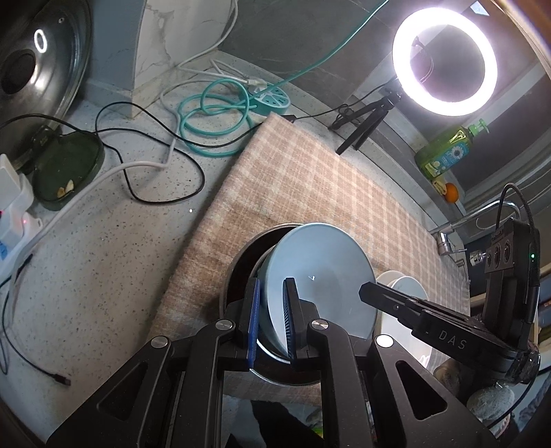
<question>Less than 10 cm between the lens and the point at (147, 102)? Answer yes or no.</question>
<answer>no</answer>
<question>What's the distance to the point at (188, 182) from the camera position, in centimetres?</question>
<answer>27.3 cm</answer>
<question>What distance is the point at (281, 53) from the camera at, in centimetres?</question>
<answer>37.6 cm</answer>
